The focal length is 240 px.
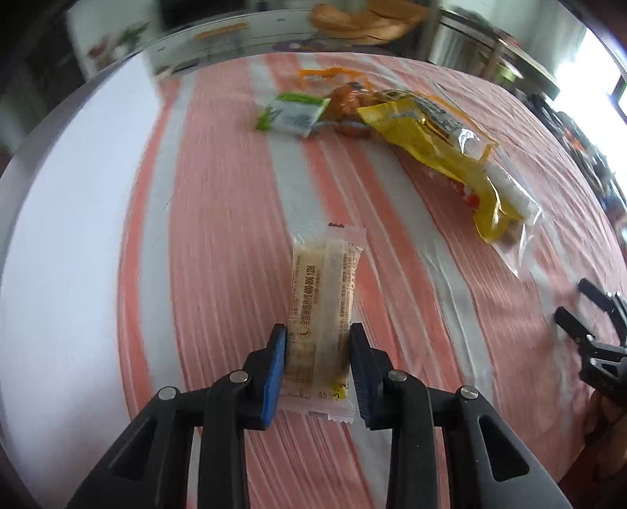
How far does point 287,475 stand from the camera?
0.340 ft

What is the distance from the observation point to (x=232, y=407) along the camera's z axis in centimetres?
6.1

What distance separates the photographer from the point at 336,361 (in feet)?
0.358

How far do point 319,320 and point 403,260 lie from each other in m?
0.079

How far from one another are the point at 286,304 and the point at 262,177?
0.105 m

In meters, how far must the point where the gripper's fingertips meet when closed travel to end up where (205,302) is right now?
0.072

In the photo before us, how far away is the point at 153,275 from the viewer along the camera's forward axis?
14.6 cm

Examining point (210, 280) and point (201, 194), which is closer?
point (210, 280)

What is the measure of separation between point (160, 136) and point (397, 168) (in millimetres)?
261

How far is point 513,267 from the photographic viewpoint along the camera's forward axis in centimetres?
15.2

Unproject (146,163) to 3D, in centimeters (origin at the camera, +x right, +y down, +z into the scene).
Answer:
(-17.6, -11.2, 18.8)

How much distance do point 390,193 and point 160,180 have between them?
0.671 ft

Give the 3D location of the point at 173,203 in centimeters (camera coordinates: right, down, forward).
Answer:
(-11.8, -5.5, 16.9)

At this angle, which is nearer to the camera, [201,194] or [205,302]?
[205,302]

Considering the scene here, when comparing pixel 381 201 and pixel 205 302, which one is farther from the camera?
pixel 381 201

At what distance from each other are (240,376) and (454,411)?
2.95 inches

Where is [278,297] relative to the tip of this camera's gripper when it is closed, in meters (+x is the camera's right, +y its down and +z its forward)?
(-0.023, -0.019, 0.014)

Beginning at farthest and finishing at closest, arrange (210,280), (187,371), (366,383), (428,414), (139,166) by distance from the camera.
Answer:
(139,166) → (210,280) → (187,371) → (366,383) → (428,414)

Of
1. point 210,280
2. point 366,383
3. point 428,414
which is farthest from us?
point 210,280

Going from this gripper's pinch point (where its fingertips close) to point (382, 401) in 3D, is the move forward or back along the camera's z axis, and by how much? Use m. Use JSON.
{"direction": "back", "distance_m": 0.061}

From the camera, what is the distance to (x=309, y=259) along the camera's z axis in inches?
4.67

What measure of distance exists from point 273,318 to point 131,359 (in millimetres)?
108

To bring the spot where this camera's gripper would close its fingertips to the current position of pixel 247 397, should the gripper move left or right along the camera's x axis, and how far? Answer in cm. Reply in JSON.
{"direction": "left", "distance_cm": 2.2}

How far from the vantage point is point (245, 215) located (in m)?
0.166

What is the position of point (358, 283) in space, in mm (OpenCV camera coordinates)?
(26, 8, 150)

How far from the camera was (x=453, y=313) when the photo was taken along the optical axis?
145 mm

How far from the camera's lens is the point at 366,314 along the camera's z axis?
0.143 m
